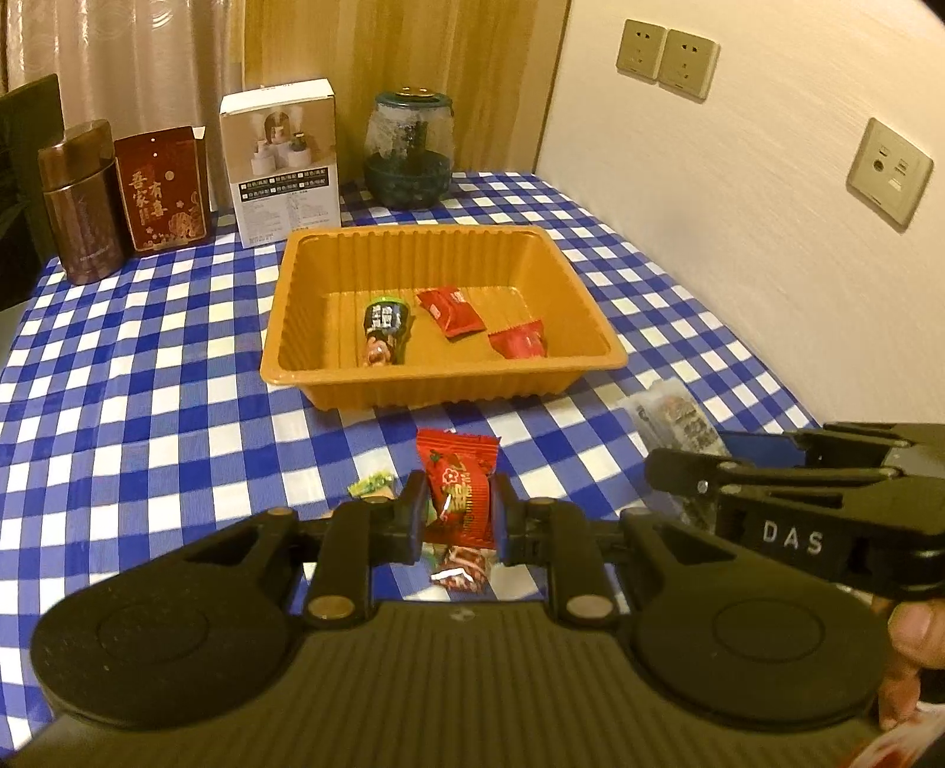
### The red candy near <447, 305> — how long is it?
about 5.4 cm

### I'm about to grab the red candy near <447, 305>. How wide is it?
about 3.5 cm

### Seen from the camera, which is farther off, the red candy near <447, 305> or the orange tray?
the orange tray

